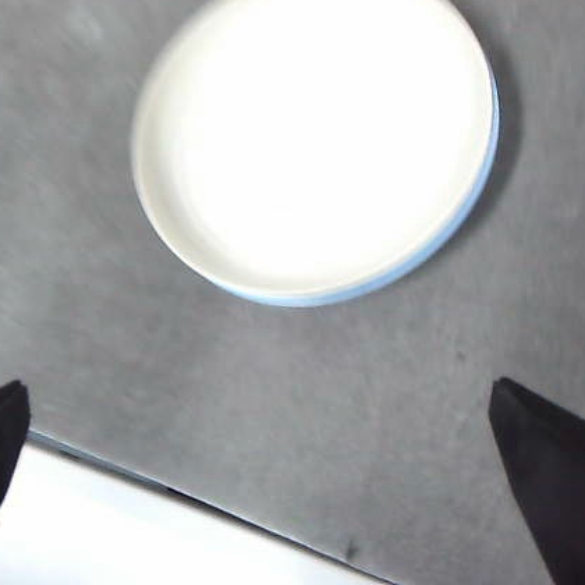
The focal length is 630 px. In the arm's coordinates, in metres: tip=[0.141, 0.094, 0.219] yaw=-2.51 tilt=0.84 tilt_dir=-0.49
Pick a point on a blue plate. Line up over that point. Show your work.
Blue plate: pixel (481, 176)
Spot straight below the gripper: (446, 456)
Gap right in the picture ≈ 0.032 m
Gap up in the picture ≈ 0.130 m
Picture right, in the arm's axes = (cos(yaw), sin(yaw)) = (cos(-2.51), sin(-2.51)) = (-0.807, -0.590)
Picture up, in the arm's axes = (-sin(yaw), cos(yaw)) = (0.590, -0.807)
Move = gap right × picture right + gap up × picture up = 0.032 × (-0.807, -0.590) + 0.130 × (0.590, -0.807) = (0.051, -0.124) m
Target = tip + move = (0.141, 0.094) + (0.051, -0.124) = (0.192, -0.030) m
Length of the move = √(0.051² + (-0.124)²) = 0.134 m
Already lined up (within 0.02 m)? 0.134 ≥ 0.02, so no
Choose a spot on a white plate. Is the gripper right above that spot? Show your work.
White plate: pixel (311, 126)
Spot straight below the gripper: (446, 456)
Gap right in the picture ≈ -0.059 m
Gap up in the picture ≈ 0.188 m
Picture right, in the arm's axes = (cos(yaw), sin(yaw)) = (cos(-2.51), sin(-2.51)) = (-0.807, -0.590)
Picture up, in the arm's axes = (-sin(yaw), cos(yaw)) = (0.590, -0.807)
Move = gap right × picture right + gap up × picture up = -0.059 × (-0.807, -0.590) + 0.188 × (0.590, -0.807) = (0.159, -0.117) m
Target = tip + move = (0.141, 0.094) + (0.159, -0.117) = (0.300, -0.023) m
Length of the move = √(0.159² + (-0.117)²) = 0.197 m
Lined up (within 0.02 m)? 0.197 ≥ 0.02, so no
